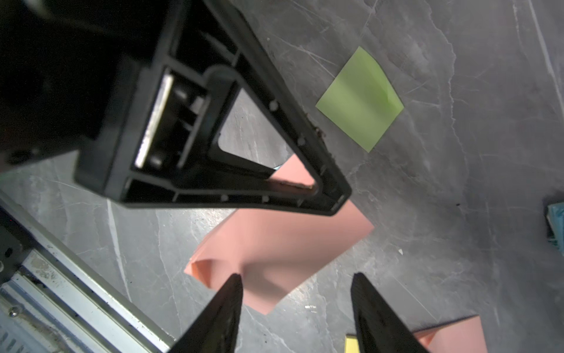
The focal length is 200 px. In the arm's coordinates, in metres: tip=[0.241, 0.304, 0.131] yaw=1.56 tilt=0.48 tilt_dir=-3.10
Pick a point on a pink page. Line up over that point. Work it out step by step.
Pink page: at (275, 246)
Going straight down, the gripper lands at: (292, 280)
Error right in the picture ≈ -0.008 m
Error up in the picture ≈ 0.018 m
Picture right, in the arm's axes = (cos(yaw), sin(yaw)) = (cos(1.56), sin(1.56)) = (0.011, 1.000)
Picture up, in the arm's axes = (-sin(yaw), cos(yaw)) = (-1.000, 0.011)
Move = error right × picture right + error up × picture up = -0.008 × (0.011, 1.000) + 0.018 × (-1.000, 0.011) = (-0.018, -0.008) m
Target = tip + move = (0.241, 0.304) + (-0.018, -0.008) = (0.223, 0.296) m
Length of the move = √((-0.018)² + (-0.008)²) = 0.01970 m
Lined up before the move (within 0.02 m)? 0.01970 < 0.02, so yes
